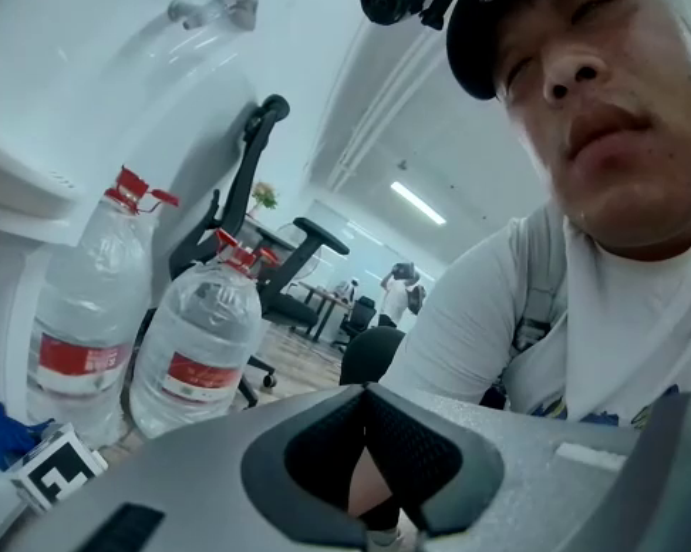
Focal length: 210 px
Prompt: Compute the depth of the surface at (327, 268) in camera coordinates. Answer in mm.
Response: 4590 mm.

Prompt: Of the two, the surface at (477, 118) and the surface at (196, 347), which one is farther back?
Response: The surface at (477, 118).

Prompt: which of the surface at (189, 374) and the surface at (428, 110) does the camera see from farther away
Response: The surface at (428, 110).

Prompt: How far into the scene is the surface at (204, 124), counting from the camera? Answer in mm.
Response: 604 mm.

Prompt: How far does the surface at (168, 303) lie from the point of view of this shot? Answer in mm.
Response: 406 mm.

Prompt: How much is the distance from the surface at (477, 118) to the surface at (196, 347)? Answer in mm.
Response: 3514 mm.

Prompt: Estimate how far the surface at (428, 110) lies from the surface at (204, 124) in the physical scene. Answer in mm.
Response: 2982 mm.

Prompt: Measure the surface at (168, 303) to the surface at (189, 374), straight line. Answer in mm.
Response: 161 mm.

